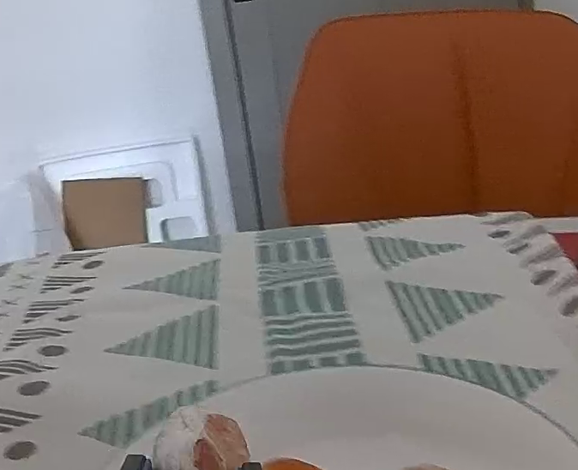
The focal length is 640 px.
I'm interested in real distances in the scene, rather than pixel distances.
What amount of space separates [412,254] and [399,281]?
0.156ft

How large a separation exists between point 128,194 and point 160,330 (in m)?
1.398

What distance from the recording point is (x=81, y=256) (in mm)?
550

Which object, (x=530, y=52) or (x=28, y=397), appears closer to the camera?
(x=28, y=397)

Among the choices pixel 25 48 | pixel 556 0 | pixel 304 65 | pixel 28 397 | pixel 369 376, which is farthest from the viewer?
pixel 25 48

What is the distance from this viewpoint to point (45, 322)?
44.1 centimetres

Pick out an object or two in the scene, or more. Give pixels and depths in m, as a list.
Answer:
- white plate (481, 430): 0.257 m

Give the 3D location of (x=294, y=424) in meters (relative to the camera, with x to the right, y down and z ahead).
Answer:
(0.003, 0.084, 0.278)

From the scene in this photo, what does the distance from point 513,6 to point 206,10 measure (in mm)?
829

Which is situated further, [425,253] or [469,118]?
[469,118]

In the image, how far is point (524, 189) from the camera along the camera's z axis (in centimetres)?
77.1

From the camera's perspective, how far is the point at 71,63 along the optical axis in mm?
1664

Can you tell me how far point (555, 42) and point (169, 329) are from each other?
0.629m

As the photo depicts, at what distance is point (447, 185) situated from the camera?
77.5 centimetres

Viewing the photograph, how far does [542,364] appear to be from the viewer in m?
0.338

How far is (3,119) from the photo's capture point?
1.716 m

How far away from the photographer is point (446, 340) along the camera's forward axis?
0.371 meters

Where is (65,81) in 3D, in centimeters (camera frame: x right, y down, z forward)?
(-60.8, -44.2, 168.2)
